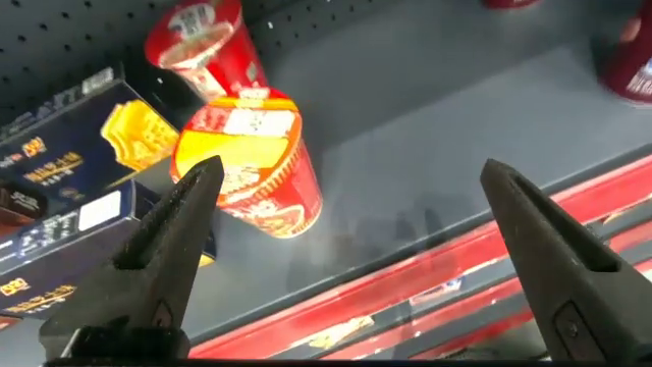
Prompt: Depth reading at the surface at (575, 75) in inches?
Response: 11.8 inches

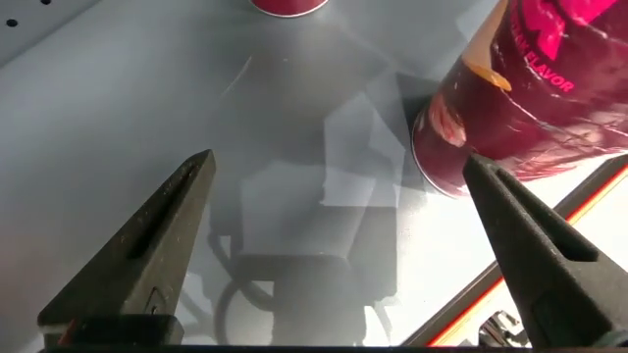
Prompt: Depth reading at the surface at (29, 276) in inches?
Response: 6.9 inches

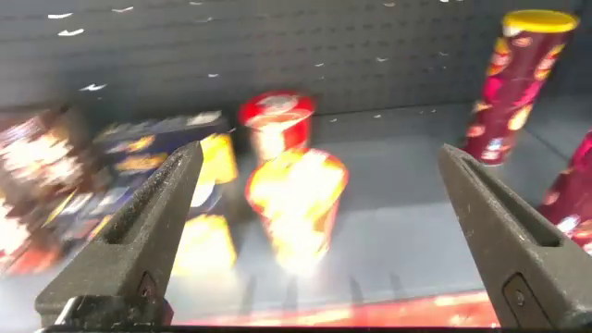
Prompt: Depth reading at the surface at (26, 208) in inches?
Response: 12.7 inches

